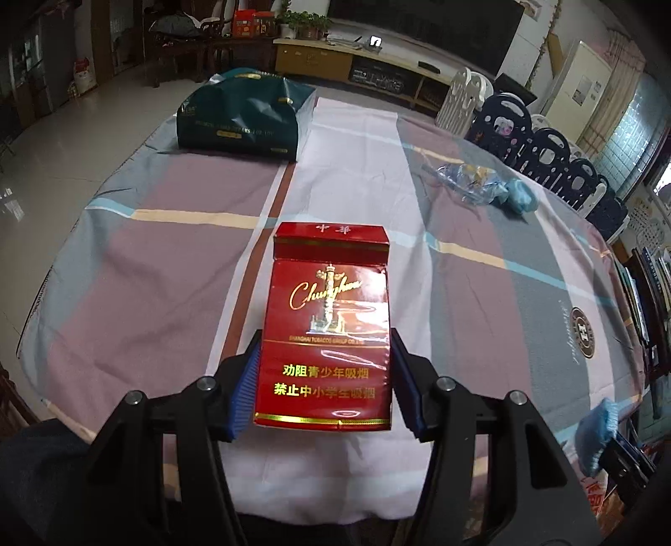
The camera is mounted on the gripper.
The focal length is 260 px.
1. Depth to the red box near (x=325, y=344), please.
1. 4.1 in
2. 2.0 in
1.
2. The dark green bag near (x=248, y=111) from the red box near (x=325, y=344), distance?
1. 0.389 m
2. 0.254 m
2.
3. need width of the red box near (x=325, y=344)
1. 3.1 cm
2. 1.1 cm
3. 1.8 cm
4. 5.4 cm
4.
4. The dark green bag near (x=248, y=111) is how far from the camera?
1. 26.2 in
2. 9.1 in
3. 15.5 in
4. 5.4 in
2.
